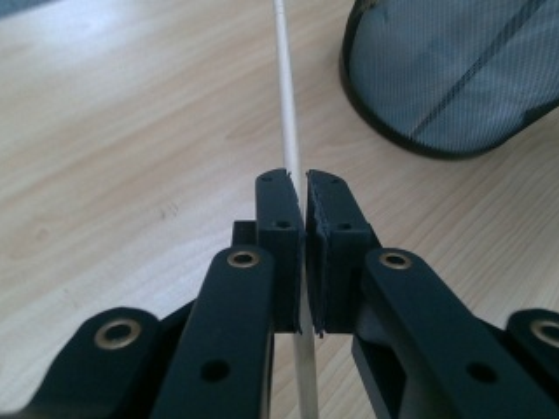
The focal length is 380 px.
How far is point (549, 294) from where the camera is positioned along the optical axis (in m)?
0.317

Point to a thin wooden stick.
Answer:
[287, 96]

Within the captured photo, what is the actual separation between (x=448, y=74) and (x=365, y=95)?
0.080 metres

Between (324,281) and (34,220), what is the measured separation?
0.846 ft

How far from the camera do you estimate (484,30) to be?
0.240 m

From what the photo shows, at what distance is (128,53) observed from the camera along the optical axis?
34.0 centimetres

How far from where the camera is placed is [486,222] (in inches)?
13.15

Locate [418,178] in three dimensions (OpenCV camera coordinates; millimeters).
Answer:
(124, -27, 340)

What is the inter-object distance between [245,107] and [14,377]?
0.261 m

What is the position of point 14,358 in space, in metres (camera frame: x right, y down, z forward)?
(-0.165, 0.093, 0.230)

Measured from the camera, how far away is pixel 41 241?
261 millimetres

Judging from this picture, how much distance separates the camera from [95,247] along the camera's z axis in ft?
0.872

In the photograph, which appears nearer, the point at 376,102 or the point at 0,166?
the point at 0,166

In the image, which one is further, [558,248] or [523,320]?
[558,248]

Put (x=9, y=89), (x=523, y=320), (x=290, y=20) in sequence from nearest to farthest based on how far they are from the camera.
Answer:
(x=523, y=320) → (x=9, y=89) → (x=290, y=20)

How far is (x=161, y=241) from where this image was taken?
276 millimetres

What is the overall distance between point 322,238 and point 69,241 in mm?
239

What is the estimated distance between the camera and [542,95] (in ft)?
0.902
